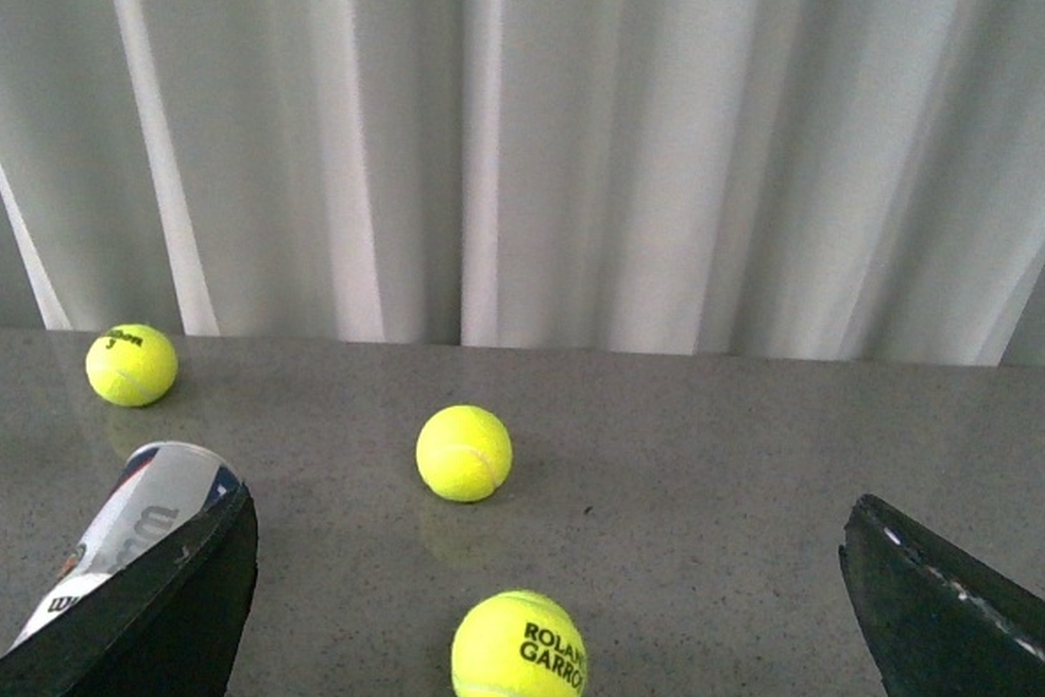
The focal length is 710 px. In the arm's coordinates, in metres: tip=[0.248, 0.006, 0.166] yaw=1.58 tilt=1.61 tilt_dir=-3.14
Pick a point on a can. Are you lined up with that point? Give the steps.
Can: pixel (136, 523)
Where the gripper would land, going straight down: below the picture
Gap right in the picture ≈ -0.193 m
Gap up in the picture ≈ 0.206 m
Picture right, in the arm's axes = (cos(yaw), sin(yaw)) = (cos(1.58), sin(1.58)) = (-0.009, 1.000)
Picture up, in the arm's axes = (-sin(yaw), cos(yaw)) = (-1.000, -0.009)
Move = gap right × picture right + gap up × picture up = -0.193 × (-0.009, 1.000) + 0.206 × (-1.000, -0.009) = (-0.204, -0.195) m
Goal = tip + move = (0.248, 0.006) + (-0.204, -0.195) = (0.044, -0.189) m
Length of the move = √((-0.204)² + (-0.195)²) = 0.282 m
Lined up (within 0.02 m)? 0.282 ≥ 0.02, so no
